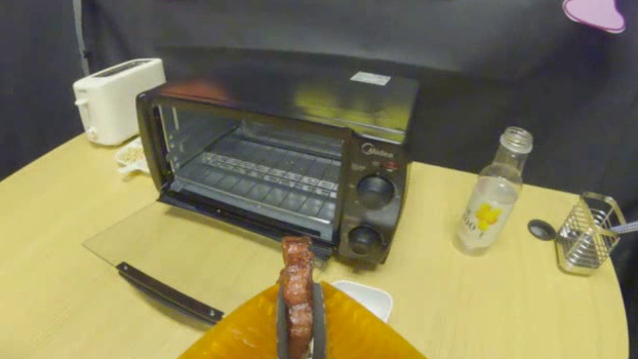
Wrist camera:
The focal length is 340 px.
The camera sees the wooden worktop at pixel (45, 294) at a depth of 29.0 centimetres.
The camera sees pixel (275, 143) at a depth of 58.2 centimetres.
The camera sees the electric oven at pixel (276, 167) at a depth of 52.6 centimetres.
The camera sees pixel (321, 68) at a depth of 63.9 centimetres.
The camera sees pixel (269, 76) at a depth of 44.5 centimetres.
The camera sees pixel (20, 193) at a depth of 45.7 centimetres.
